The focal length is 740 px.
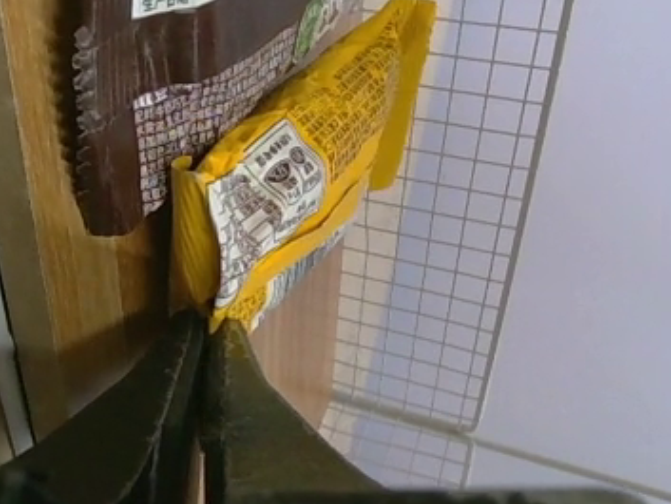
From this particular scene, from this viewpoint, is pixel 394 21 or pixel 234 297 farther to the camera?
pixel 394 21

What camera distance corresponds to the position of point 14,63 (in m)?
0.092

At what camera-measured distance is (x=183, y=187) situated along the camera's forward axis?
0.407ft

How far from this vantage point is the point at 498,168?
60.3 cm

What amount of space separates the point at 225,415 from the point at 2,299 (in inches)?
1.88

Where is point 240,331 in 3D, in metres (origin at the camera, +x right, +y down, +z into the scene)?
(-0.017, 0.014, 0.132)

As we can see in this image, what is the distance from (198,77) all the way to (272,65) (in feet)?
0.102

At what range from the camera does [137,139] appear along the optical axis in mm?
112

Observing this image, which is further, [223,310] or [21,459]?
[223,310]

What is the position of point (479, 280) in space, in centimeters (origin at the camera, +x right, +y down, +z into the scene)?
(11.1, 2.1, 59.7)

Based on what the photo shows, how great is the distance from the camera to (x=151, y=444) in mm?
83

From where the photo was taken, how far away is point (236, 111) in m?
0.137

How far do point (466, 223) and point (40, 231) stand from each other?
1.696ft

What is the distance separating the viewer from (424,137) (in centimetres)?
61.2

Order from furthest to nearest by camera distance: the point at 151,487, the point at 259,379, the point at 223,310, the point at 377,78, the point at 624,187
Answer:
the point at 624,187, the point at 377,78, the point at 223,310, the point at 259,379, the point at 151,487

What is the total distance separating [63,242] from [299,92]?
6.5 cm

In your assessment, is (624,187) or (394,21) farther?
(624,187)

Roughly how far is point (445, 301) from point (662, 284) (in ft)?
0.512

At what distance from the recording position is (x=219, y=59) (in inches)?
4.81

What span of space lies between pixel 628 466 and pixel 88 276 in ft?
1.745

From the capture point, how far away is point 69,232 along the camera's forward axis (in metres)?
0.113

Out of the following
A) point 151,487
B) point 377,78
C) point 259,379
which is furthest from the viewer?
point 377,78

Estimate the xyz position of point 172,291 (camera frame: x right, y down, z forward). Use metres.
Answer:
(-0.031, 0.008, 0.139)
